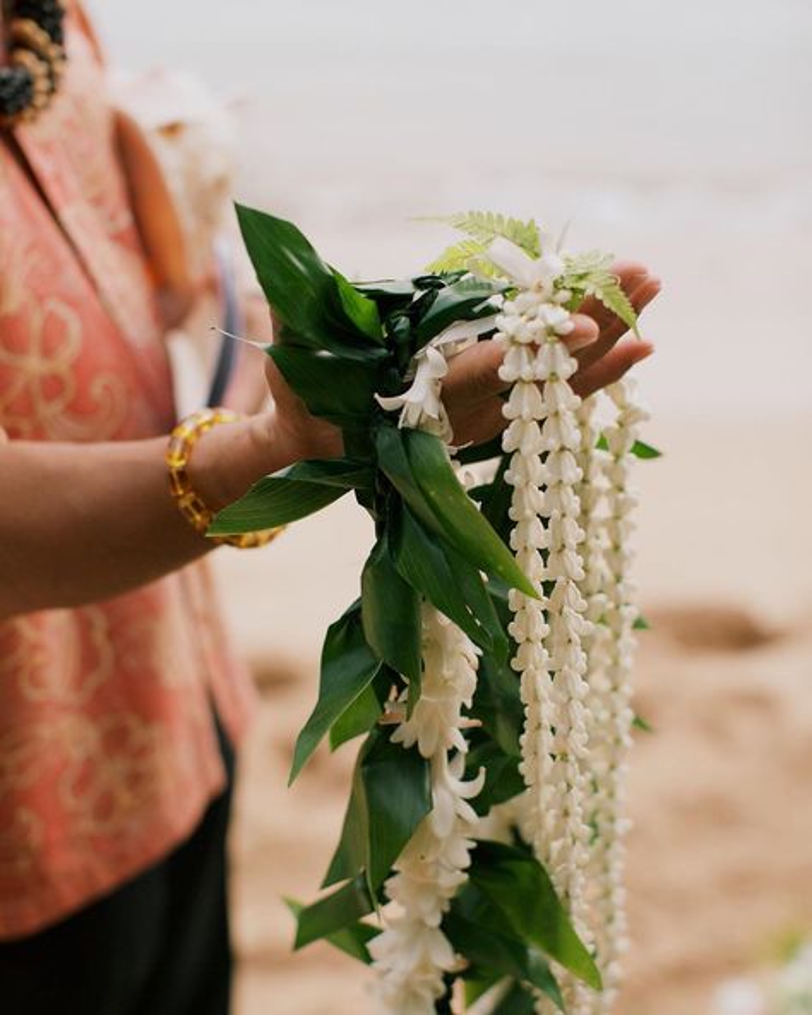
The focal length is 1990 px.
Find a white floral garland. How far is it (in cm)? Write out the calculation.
Location: (614, 679)
Endpoints: (609, 1008), (614, 386)
Span in pixels = √((614 − 609)² + (1008 − 386)²) = 622 px
Physical span ≈ 28.6 cm
Depth = focal length × physical span / span in pixels = 1990 × 28.6 / 622 = 91.5 cm
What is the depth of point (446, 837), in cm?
87.9
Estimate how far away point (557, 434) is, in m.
0.786
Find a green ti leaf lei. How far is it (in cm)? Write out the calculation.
Location: (403, 576)
Endpoints: (376, 282), (444, 1008)
Span in pixels = √((444 − 376)² + (1008 − 282)²) = 729 px
Physical span ≈ 30.4 cm
Depth = focal length × physical span / span in pixels = 1990 × 30.4 / 729 = 83.0 cm
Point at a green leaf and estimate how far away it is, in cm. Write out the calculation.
Location: (336, 681)
Endpoints: (290, 782), (358, 606)
Span in pixels = √((358 − 290)² + (782 − 606)²) = 189 px
Physical span ≈ 8.1 cm
Depth = focal length × physical span / span in pixels = 1990 × 8.1 / 189 = 85.3 cm
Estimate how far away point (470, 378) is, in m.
0.799
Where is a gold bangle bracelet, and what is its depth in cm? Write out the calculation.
Location: (184, 482)
Endpoints: (182, 420), (230, 546)
Span in pixels = √((230 − 182)² + (546 − 420)²) = 135 px
Physical span ≈ 6.3 cm
Depth = focal length × physical span / span in pixels = 1990 × 6.3 / 135 = 92.9 cm
